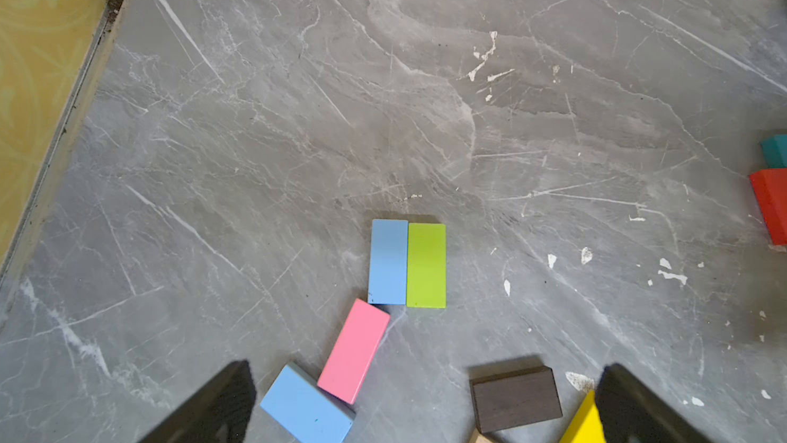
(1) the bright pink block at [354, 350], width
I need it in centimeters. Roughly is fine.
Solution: The estimated width of the bright pink block at [354, 350] is 3 cm.
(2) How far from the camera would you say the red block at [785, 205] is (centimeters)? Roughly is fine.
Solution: In camera coordinates, the red block at [785, 205] has a depth of 30 cm.
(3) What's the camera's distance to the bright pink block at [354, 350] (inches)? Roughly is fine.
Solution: From the lens, the bright pink block at [354, 350] is about 10 in away.
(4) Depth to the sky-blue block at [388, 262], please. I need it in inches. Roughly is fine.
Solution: Relative to the camera, the sky-blue block at [388, 262] sits at a depth of 11 in.
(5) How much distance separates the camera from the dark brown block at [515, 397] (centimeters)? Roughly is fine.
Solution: The dark brown block at [515, 397] sits 25 cm from the camera.
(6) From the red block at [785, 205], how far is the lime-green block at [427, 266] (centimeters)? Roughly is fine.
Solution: distance from the red block at [785, 205] to the lime-green block at [427, 266] is roughly 31 cm
